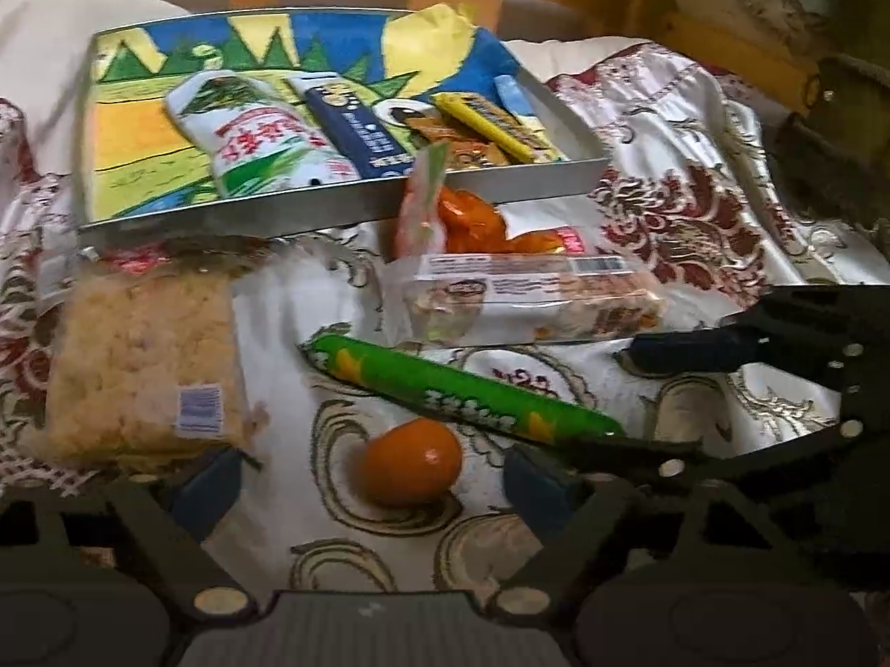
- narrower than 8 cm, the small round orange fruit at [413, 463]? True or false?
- True
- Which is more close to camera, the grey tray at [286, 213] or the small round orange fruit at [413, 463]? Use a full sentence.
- When the grey tray at [286, 213] and the small round orange fruit at [413, 463] are compared by distance to the camera, the closer is the small round orange fruit.
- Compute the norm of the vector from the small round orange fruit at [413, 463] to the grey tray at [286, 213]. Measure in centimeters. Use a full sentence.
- The straight-line distance between the small round orange fruit at [413, 463] and the grey tray at [286, 213] is 15.1 cm.
